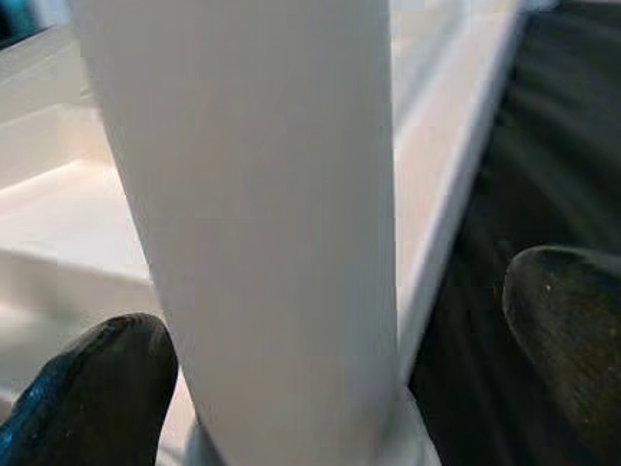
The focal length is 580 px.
**Question:** please estimate depth for the spot at pixel (93, 409)
**Answer:** 7.0 centimetres

**Question:** Is it more than 10 centimetres from the camera to the spot at pixel (38, 417)? Return a boolean.
**Answer:** false

**Question:** Determine the distance from the spot at pixel (93, 409) to the spot at pixel (125, 43).
**Answer:** 4.3 centimetres

**Question:** The spot at pixel (125, 43) is how far from the camera?
**Answer:** 6.0 centimetres

**Question:** The spot at pixel (245, 220) closer than 4.7 centimetres to the lens? Return a boolean.
**Answer:** false

**Question:** distance from camera to the spot at pixel (79, 435)?
**Answer:** 6.6 centimetres

